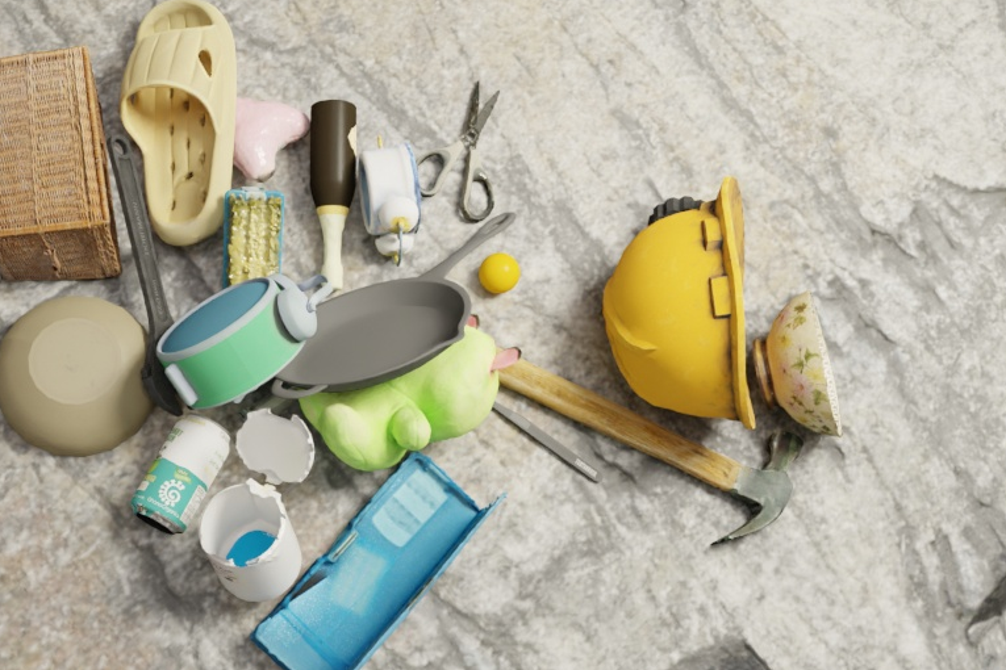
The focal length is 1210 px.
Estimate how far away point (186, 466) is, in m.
1.046
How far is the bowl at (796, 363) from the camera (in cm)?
117.1
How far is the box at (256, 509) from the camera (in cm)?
102.8
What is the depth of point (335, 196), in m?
1.155
